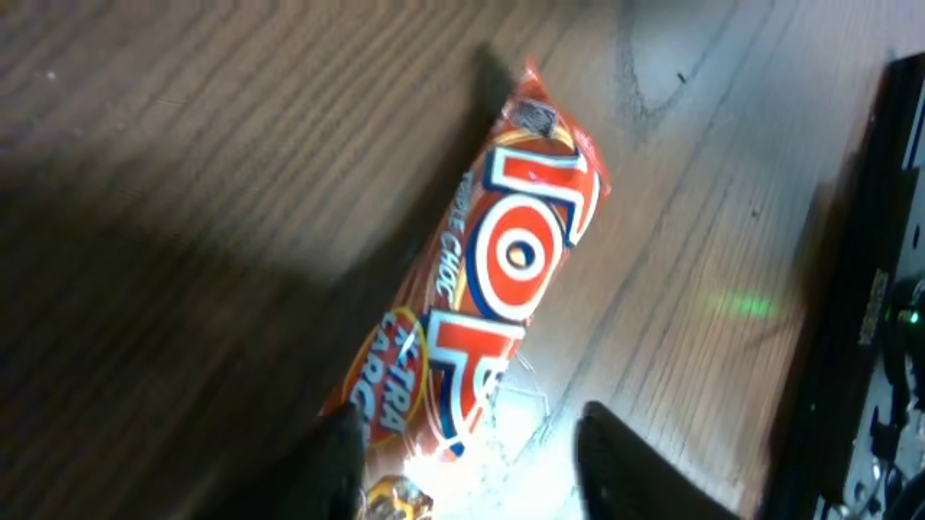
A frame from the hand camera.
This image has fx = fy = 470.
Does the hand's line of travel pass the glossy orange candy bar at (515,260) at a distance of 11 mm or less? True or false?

False.

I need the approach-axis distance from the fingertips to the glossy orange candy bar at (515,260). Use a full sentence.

Looking down the gripper's axis, the fingertips are behind the glossy orange candy bar at (515,260) by 1.3 in.

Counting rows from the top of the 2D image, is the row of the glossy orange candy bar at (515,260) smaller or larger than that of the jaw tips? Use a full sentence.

The row number is smaller for the glossy orange candy bar at (515,260).

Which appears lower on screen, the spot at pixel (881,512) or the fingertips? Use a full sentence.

The spot at pixel (881,512) is lower in the shot.

